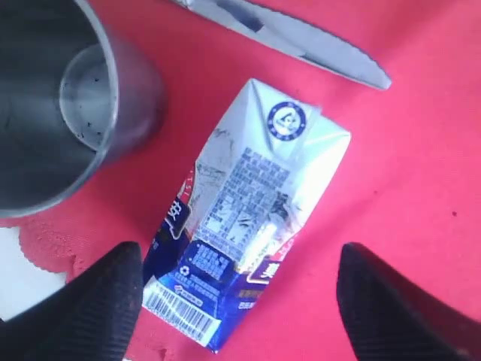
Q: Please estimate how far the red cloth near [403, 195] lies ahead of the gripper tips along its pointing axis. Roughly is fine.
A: 6 centimeters.
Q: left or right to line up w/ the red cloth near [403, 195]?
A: Right.
